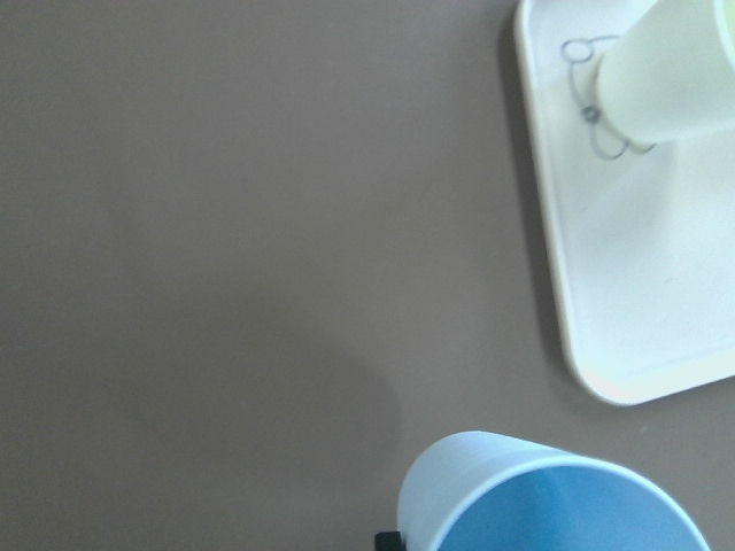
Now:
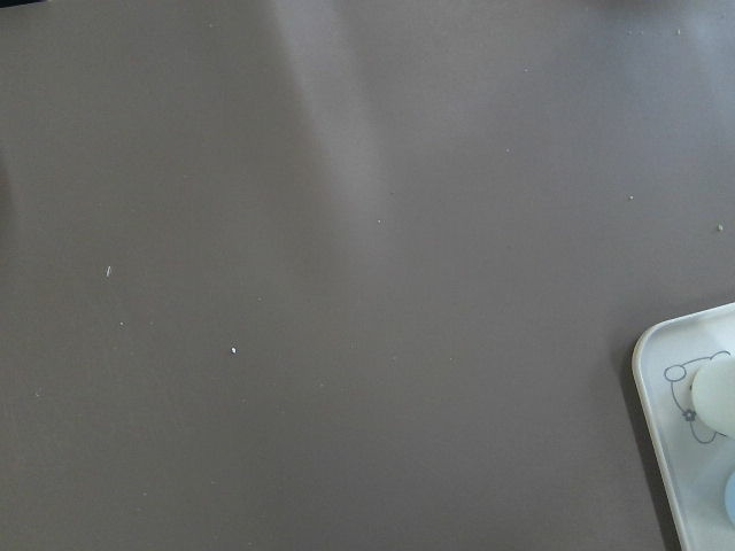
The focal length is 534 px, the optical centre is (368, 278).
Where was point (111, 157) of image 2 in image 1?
out of view
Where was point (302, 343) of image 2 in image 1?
out of view
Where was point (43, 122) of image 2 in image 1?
out of view
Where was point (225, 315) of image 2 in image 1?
out of view
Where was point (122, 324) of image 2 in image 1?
out of view
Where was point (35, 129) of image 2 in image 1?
out of view
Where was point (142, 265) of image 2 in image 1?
out of view
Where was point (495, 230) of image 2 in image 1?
out of view
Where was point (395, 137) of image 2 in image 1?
out of view
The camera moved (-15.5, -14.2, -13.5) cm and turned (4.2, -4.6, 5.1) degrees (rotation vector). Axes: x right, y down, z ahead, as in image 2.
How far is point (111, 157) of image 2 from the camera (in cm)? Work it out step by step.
In image 1: out of view, so can't triangulate
Depth by eye ~ 37.3 cm
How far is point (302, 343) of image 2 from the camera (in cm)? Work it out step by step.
In image 1: out of view, so can't triangulate
Depth by eye ~ 37.5 cm
